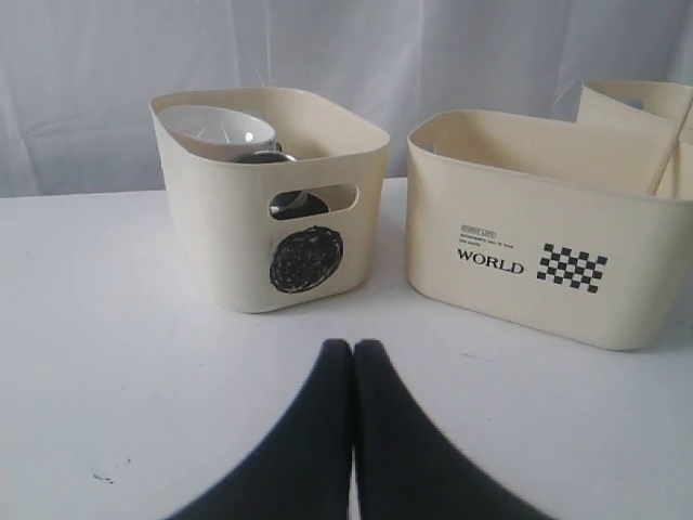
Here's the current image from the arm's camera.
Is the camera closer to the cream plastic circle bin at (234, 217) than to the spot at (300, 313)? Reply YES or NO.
YES.
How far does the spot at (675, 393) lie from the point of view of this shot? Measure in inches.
Around 16in.
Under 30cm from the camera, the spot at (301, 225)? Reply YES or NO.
NO.
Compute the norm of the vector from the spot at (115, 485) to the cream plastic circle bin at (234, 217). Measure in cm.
My estimate is 19cm.
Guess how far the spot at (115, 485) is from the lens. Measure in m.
About 0.30m from the camera.
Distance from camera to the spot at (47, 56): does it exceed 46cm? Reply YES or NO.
YES.
